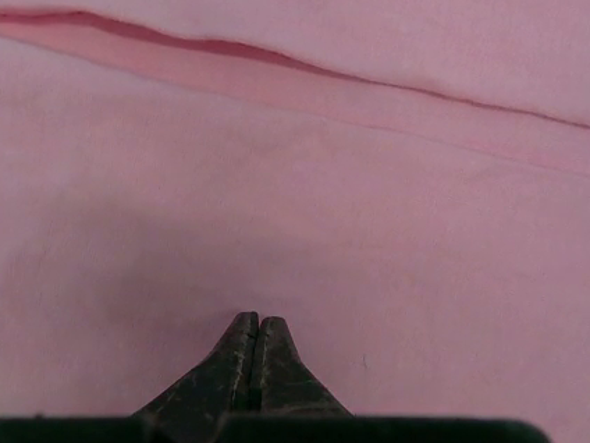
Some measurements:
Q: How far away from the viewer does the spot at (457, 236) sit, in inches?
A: 6.4 in
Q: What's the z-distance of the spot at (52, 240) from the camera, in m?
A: 0.158 m
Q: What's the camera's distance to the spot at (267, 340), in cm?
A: 11.9 cm
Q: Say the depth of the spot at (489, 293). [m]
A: 0.160 m
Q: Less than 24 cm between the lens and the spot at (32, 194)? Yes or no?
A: yes
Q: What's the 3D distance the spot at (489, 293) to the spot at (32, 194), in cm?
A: 13.7 cm
